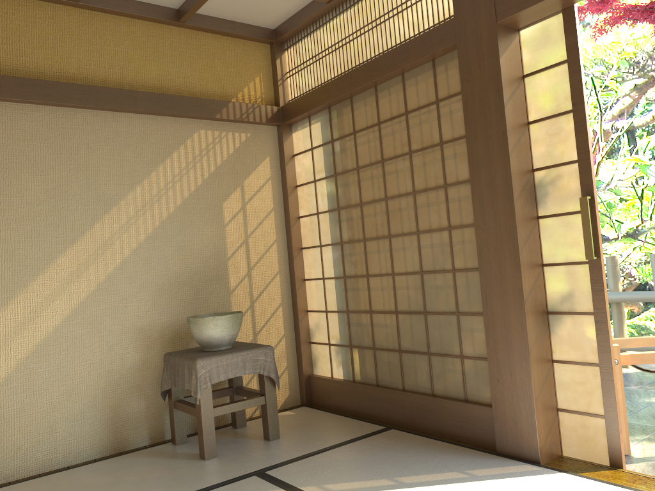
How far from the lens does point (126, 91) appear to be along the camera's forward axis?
379 centimetres

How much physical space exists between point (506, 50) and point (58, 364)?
3145 mm

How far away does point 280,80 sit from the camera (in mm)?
4536

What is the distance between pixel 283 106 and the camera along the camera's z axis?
14.7 ft

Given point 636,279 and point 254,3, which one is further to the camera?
point 636,279

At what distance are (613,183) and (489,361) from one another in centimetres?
612

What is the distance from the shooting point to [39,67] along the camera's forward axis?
11.6 ft

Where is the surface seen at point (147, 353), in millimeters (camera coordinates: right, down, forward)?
(-1206, 726, 3799)

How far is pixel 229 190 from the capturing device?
168 inches

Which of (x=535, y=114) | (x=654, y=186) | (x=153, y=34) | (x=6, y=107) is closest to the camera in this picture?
(x=535, y=114)

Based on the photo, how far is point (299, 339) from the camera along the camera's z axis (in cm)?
446

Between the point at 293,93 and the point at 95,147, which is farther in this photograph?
the point at 293,93

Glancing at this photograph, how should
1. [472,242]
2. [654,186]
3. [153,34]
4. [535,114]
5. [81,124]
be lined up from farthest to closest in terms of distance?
1. [654,186]
2. [153,34]
3. [81,124]
4. [472,242]
5. [535,114]

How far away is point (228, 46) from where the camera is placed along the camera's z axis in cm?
436

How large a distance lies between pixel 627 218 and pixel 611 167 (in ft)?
2.46

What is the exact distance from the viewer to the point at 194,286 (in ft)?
13.2

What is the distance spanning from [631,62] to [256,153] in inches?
243

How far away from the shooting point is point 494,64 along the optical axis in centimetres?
290

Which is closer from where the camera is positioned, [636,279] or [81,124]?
[81,124]

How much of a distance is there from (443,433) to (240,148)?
2510 millimetres

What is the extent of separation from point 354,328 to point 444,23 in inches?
82.3

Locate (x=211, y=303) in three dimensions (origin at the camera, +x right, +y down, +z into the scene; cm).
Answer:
(-84, 42, 410)

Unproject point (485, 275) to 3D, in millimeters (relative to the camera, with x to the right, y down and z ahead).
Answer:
(841, 161, 3012)
